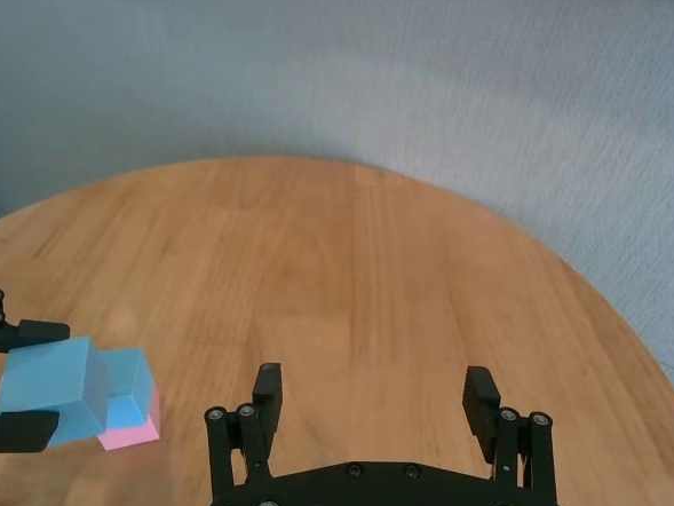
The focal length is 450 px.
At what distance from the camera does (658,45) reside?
0.340m

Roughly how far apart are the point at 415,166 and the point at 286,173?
145mm

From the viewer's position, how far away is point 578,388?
1.020ft

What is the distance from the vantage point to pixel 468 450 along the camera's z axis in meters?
0.273

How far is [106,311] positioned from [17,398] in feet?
0.600

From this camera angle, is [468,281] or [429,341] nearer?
[429,341]

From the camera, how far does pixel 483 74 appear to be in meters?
0.417

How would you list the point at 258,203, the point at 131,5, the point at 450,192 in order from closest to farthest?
the point at 258,203
the point at 450,192
the point at 131,5

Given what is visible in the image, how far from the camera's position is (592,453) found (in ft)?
0.903

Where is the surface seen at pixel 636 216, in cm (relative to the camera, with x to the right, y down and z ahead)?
(27.8, -3.3, 41.2)

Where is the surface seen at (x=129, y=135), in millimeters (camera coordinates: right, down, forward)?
(-343, -194, 748)

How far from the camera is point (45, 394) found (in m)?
0.168

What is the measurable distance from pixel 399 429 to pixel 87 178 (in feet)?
2.762

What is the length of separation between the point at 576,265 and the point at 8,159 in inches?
45.59

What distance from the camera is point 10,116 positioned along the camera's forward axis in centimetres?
90.6

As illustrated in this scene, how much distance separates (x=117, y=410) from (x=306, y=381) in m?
0.119

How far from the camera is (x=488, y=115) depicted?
43.5cm

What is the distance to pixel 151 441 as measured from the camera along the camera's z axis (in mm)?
268

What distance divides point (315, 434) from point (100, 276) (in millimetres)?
222

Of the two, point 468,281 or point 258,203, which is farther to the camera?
point 258,203

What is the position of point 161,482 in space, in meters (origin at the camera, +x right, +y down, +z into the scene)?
(-0.098, 0.128, 0.250)

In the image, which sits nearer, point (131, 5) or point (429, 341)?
point (429, 341)

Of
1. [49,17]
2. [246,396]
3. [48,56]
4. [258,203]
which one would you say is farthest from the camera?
[48,56]
